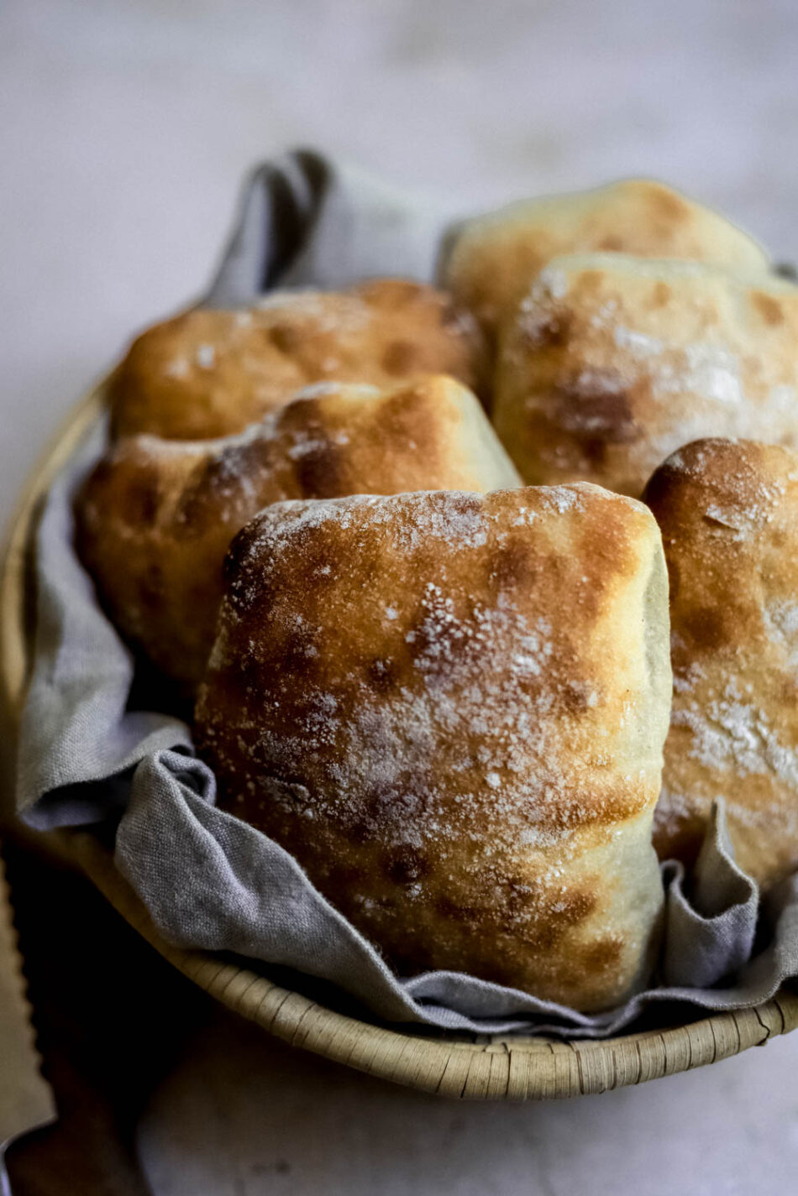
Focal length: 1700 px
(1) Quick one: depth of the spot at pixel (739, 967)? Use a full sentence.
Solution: Measured from the camera, the spot at pixel (739, 967) is 0.351 m away.
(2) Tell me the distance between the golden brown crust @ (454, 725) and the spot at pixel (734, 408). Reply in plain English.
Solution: Straight-line distance, the golden brown crust @ (454, 725) to the spot at pixel (734, 408): 0.110 m.
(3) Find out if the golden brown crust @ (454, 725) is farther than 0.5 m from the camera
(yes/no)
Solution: no
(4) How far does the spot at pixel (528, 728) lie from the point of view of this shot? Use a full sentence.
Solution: The camera sees the spot at pixel (528, 728) at a depth of 0.332 m.
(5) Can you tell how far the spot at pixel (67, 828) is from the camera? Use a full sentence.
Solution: The spot at pixel (67, 828) lies at roughly 0.363 m from the camera.
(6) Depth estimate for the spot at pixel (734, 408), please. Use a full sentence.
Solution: The distance from the camera to the spot at pixel (734, 408) is 0.391 m.
